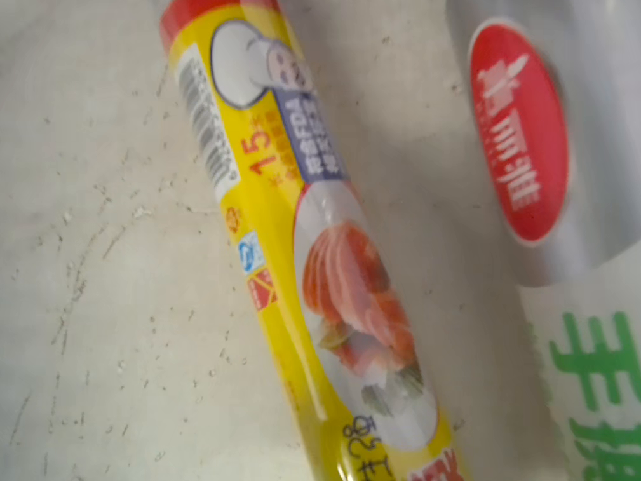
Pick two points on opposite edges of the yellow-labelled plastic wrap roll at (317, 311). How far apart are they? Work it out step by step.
True size ≈ 3.6 cm
Opposite edges: (264, 331), (391, 286)
Size in pixels = √((391 − 264)² + (331 − 286)²) = 135 px
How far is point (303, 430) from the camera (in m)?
0.11
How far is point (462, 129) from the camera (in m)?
0.15
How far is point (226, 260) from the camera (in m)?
0.15
